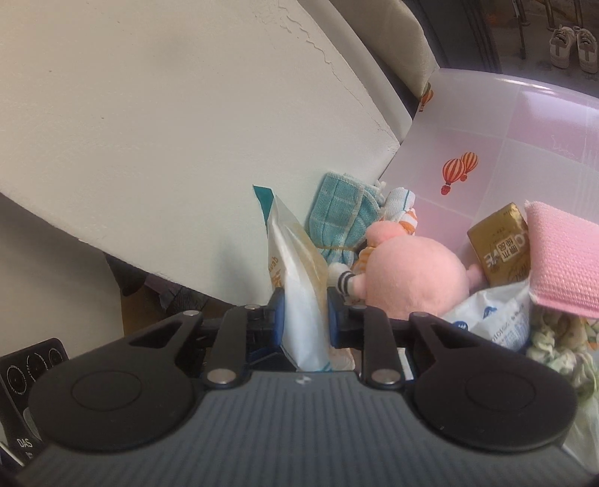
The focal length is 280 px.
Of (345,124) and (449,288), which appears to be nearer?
(449,288)

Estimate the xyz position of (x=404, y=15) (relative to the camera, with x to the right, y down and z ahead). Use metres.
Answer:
(0.115, -0.245, 0.235)

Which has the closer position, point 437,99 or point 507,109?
point 507,109

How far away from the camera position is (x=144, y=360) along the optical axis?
2.27 inches

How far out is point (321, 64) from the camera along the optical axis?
241 mm

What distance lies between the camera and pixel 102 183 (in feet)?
0.590

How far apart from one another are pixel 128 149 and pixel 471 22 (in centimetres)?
67.9

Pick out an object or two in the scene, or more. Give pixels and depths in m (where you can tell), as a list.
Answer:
- white plastic packet [494,318]: 0.134 m
- pink sponge [565,258]
- pink plush toy [415,277]: 0.188 m
- pink table cover [524,131]: 0.226 m
- gold carton [501,243]: 0.193 m
- small striped cloth [400,206]: 0.271 m

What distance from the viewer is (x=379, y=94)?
0.975 feet

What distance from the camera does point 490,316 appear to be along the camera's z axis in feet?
0.446

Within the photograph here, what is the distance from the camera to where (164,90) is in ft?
0.587

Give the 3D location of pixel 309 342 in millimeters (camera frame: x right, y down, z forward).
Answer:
(3, 52, 121)

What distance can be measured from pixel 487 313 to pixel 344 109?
23.8 cm

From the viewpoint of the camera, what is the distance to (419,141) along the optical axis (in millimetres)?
330

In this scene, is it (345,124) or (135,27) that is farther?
(345,124)

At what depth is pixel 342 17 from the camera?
24.4cm

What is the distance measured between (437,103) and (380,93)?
9.6 centimetres

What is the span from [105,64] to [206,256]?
20.0 cm
